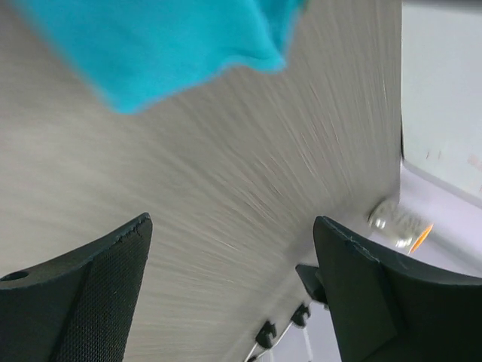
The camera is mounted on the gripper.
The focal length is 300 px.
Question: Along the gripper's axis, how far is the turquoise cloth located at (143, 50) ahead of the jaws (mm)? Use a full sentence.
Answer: Along the gripper's pointing direction, the turquoise cloth lies ahead of the fingertips by 104 millimeters.

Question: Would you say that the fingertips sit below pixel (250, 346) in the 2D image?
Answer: No.

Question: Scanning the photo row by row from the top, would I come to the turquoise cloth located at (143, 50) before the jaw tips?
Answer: Yes.

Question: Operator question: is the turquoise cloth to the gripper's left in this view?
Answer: yes

